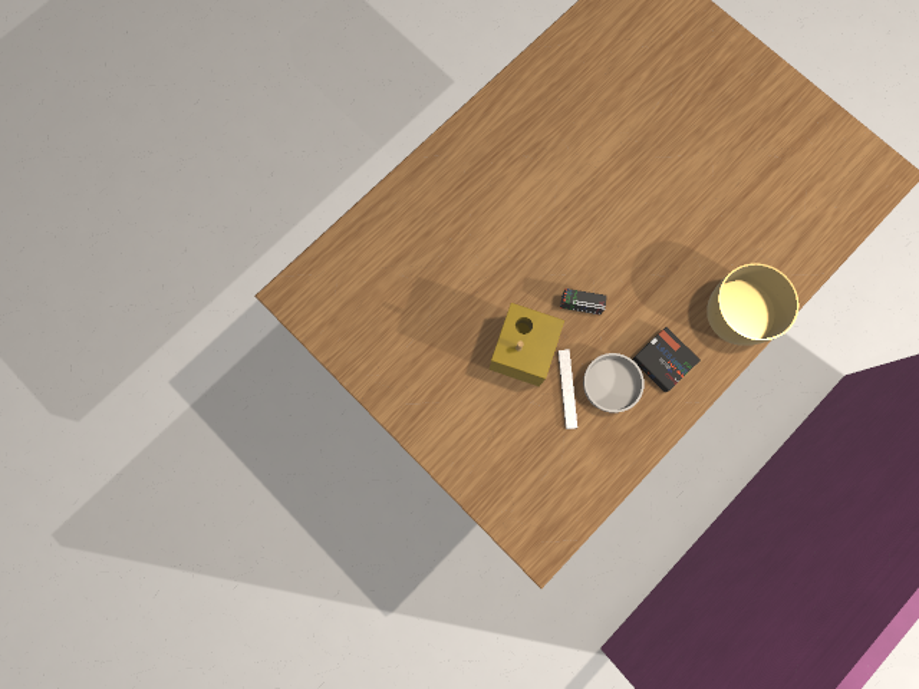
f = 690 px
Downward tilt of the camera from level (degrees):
78
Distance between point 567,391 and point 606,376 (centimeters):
5.6
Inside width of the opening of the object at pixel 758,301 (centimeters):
9.8
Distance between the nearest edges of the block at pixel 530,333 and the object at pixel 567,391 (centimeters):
0.9
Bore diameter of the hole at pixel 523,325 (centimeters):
2.2
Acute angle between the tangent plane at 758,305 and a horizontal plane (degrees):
0
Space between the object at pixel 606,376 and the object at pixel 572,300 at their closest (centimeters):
5.8
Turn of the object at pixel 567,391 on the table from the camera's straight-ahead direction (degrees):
4
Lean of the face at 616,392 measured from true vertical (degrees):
90
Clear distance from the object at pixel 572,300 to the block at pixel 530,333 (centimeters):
3.4
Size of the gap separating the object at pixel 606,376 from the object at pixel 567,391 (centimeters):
1.3
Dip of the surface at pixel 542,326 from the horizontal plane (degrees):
0
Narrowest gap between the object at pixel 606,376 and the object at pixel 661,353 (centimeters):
0.8
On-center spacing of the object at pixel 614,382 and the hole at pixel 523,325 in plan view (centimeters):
13.7
